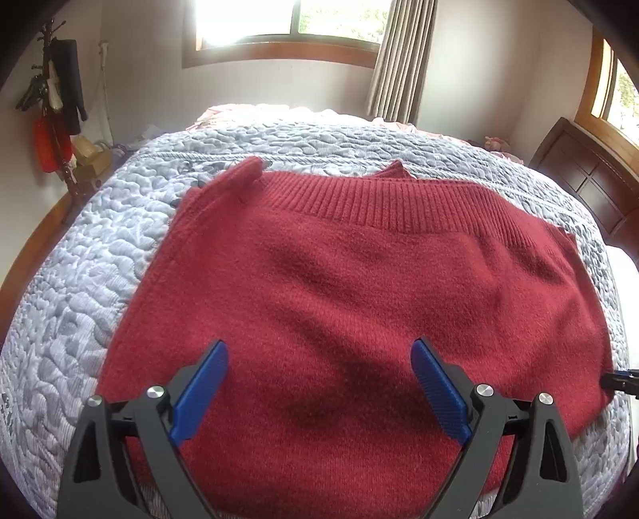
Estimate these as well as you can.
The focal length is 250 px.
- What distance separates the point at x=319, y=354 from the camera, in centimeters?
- 13.6cm
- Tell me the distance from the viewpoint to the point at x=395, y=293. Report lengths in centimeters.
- 16.4cm
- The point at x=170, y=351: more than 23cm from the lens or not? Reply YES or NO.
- NO
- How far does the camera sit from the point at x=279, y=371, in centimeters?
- 12.8cm
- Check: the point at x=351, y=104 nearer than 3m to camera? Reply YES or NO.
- YES
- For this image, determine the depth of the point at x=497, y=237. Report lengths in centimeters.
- 18.7cm
